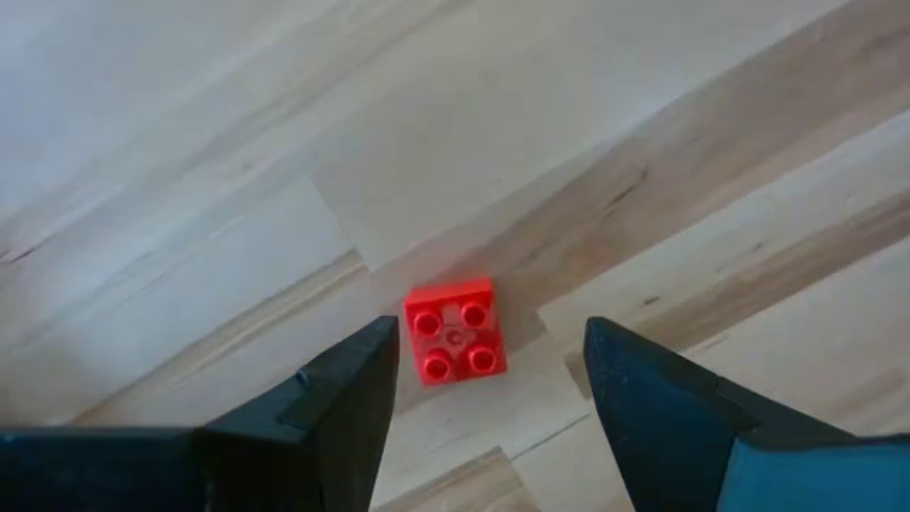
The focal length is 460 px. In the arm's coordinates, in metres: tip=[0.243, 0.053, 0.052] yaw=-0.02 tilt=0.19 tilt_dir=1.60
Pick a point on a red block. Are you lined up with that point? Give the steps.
Red block: pixel (455, 332)
Going straight down, the gripper lands at: (490, 294)
Offset right in the picture: about -0.012 m
Offset up in the picture: about -0.013 m
Picture right, in the arm's axes = (cos(yaw), sin(yaw)) = (cos(-0.02), sin(-0.02)) = (1.000, -0.020)
Picture up, in the arm's axes = (-sin(yaw), cos(yaw)) = (0.020, 1.000)
Move = offset right * picture right + offset up * picture up = -0.012 * (1.000, -0.020) + (-0.013) * (0.020, 1.000) = (-0.012, -0.013) m
Goal = tip + move = (0.243, 0.053) + (-0.012, -0.013) = (0.231, 0.040) m
Distance to move = sqrt((-0.012)^2 + (-0.013)^2) = 0.018 m
Lined up (within 0.02 m)? 0.018 < 0.02, so yes
